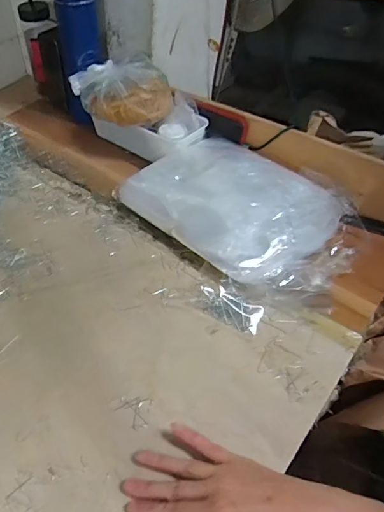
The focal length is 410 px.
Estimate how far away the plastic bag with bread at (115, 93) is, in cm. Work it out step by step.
Opposite edges: (72, 92), (172, 92)
Actual size ≈ 15.6 cm
Apparent size = 172 - 72 = 100 px
Distance from the camera = focal length · actual size / apparent size = 410 · 15.6 / 100 = 64.0 cm
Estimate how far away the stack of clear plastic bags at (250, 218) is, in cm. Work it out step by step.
Opposite edges: (149, 166), (328, 292)
Actual size ≈ 30.9 cm
Apparent size = √((328 - 149)² + (292 - 166)²) = 219 px
Distance from the camera = focal length · actual size / apparent size = 410 · 30.9 / 219 = 57.8 cm
